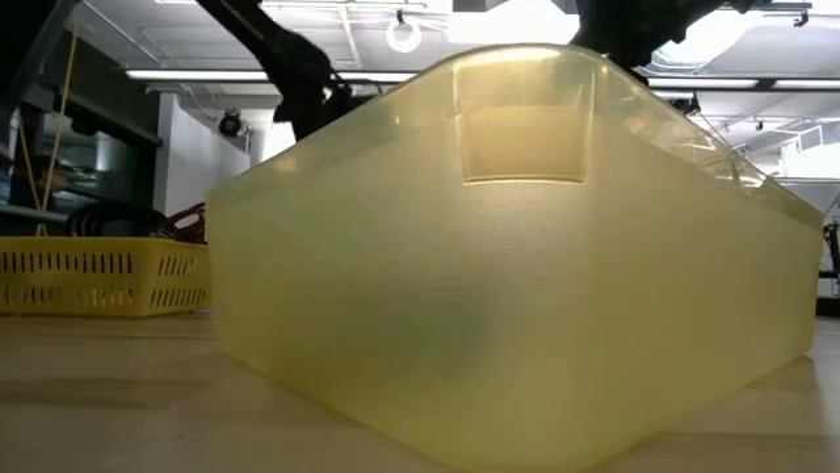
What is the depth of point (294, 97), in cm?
54.6
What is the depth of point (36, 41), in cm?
40.8
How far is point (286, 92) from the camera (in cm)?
54.5
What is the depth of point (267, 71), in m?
0.540
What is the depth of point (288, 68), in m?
0.506
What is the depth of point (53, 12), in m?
0.415
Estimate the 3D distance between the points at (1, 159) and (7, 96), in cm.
5.9
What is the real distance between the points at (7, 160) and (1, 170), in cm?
1.0
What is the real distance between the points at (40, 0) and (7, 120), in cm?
11.9
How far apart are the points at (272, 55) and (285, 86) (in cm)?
4.1
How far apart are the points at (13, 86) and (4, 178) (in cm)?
8.8
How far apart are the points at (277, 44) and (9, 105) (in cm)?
26.5
